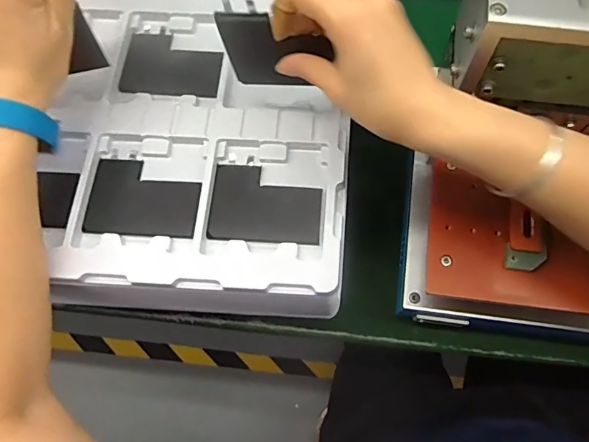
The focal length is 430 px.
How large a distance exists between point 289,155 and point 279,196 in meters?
0.038

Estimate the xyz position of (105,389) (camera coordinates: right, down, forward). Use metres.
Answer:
(-0.403, 0.361, 0.969)

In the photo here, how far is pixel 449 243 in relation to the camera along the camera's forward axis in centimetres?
34.9

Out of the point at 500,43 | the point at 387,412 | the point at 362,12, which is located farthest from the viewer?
the point at 387,412

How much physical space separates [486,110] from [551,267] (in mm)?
151

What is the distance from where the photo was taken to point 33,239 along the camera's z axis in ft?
1.062

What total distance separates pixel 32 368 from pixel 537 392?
57.4 cm

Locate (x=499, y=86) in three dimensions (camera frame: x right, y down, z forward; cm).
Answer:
(14.7, -9.7, 30.0)

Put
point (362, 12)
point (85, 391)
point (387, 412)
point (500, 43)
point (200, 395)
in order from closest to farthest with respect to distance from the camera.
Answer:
point (362, 12) < point (500, 43) < point (387, 412) < point (85, 391) < point (200, 395)

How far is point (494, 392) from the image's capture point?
58.0cm

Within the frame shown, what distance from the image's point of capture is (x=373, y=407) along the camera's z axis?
60.3 centimetres

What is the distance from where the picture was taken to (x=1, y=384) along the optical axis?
11.18 inches

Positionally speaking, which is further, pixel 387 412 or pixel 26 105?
pixel 387 412

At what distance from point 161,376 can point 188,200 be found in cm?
83.3

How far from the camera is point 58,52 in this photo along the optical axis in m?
0.316

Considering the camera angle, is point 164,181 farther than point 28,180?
Yes

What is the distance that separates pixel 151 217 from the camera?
1.173ft

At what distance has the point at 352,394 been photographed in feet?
2.013

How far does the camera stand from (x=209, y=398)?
3.418 ft

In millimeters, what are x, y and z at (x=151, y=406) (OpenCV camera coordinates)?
(-306, 400, 965)

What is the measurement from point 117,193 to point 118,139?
0.165ft

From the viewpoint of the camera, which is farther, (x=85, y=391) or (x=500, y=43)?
(x=85, y=391)

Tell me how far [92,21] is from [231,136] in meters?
0.189
